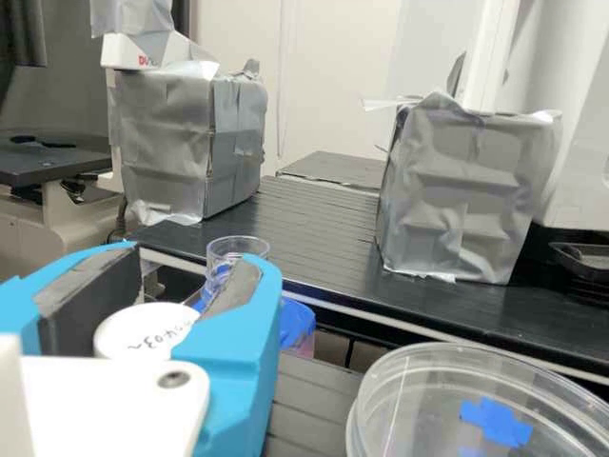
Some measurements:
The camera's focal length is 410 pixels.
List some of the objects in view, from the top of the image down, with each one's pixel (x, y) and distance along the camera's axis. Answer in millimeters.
- white plastic device: [567, 53], 278 mm
- gray wrapped box: [190, 144], 330 mm
- gray wrapped box: [461, 190], 274 mm
- black plastic tray: [590, 262], 279 mm
- clear plastic petri dish: [431, 399], 153 mm

